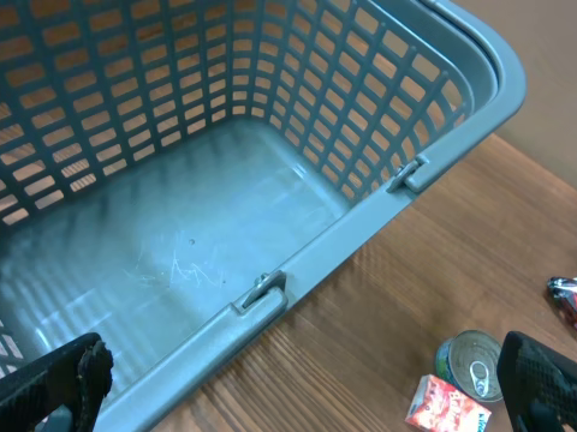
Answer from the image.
**Does aligning the hand with the red packet involve moving right?**
yes

**how far up or down should you move the gripper, in its own frame, to line up on the red packet? Spell it out.**
down: twenty-eight centimetres

**Would you say the basket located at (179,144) is less than 20 centimetres from the gripper's fingertips?**
no

**Is the separation between the can and the tool tip below 20 centimetres?**
no

